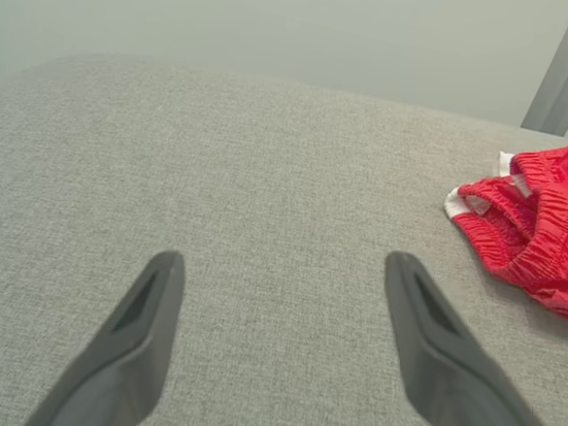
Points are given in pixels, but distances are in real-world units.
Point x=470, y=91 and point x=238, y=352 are 69 centimetres apart.
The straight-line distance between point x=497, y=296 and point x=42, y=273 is 23 centimetres.
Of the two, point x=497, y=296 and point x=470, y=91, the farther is point x=470, y=91.
